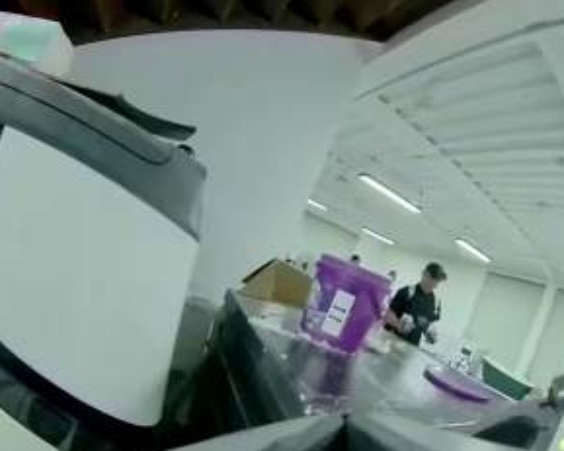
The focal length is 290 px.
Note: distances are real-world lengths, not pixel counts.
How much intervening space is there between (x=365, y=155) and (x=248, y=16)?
8.934ft

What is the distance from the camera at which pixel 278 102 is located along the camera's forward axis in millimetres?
1643

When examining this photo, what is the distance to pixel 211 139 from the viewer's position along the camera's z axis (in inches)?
60.05

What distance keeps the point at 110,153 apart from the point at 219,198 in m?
1.299

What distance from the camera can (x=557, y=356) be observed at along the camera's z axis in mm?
3162

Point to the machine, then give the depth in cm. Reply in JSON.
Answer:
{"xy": [67, 286], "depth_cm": 26.4}

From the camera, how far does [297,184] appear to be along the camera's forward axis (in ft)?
5.800

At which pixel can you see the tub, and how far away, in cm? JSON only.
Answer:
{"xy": [346, 301], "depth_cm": 50.8}

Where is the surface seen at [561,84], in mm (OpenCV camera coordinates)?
(1501, -879, 1162)

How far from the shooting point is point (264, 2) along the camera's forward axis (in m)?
1.382

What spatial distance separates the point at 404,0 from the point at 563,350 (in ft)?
17.356

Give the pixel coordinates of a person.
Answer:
(416, 301)

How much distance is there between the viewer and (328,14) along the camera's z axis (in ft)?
4.861

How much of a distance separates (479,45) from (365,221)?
3766 mm

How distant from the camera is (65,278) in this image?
26.2cm

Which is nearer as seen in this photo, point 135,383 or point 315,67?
point 135,383

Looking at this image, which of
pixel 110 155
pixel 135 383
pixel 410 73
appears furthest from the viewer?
pixel 410 73

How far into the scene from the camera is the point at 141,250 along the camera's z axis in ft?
1.044

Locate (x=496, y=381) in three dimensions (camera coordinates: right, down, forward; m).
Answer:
(3.566, 2.587, 3.665)
